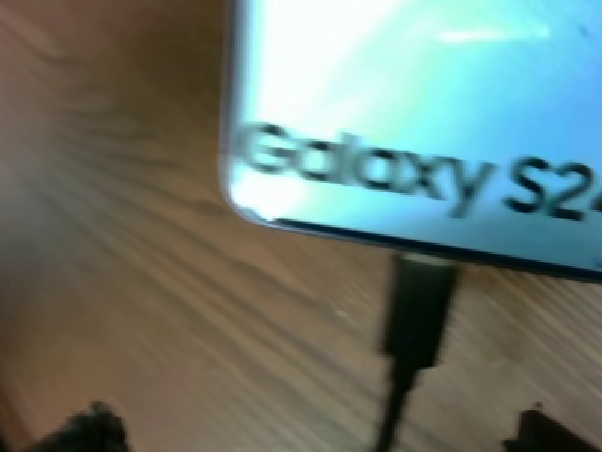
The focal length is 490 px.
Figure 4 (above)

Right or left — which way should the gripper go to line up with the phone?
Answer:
right
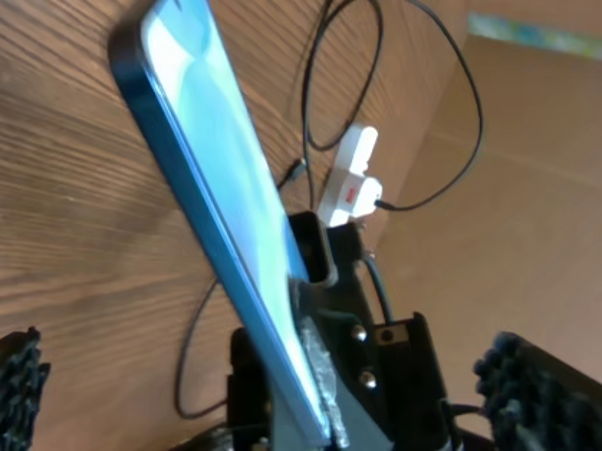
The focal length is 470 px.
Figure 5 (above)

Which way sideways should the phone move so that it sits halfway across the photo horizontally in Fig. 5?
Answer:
right
